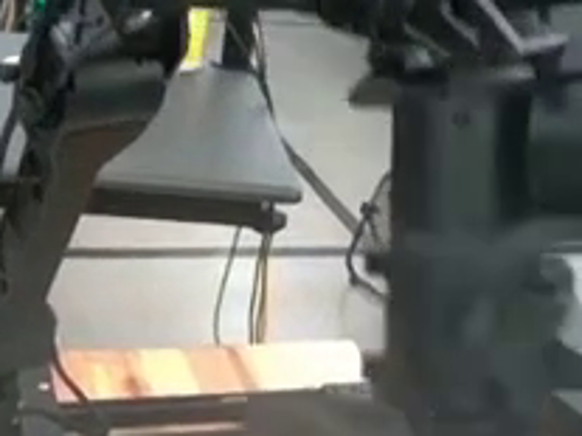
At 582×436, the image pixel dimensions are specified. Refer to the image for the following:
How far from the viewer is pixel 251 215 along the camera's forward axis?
104.7 cm

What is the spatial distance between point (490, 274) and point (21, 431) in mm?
515

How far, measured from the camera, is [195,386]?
2.924 feet

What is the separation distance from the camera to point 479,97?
0.321 meters

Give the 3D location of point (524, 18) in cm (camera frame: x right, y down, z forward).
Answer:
(8.0, -7.0, 33.9)

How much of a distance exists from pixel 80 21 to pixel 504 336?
0.279 meters

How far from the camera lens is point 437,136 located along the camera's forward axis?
328 millimetres

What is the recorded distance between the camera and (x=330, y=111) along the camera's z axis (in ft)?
15.902

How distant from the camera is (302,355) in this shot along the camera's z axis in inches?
38.56

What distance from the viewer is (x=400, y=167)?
0.342 meters

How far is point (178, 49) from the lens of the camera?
0.514 m

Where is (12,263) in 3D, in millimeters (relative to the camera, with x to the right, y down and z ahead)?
(-192, 31, 607)

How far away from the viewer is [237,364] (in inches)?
37.06

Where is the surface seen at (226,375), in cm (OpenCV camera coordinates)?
(-6.8, 16.1, 92.1)
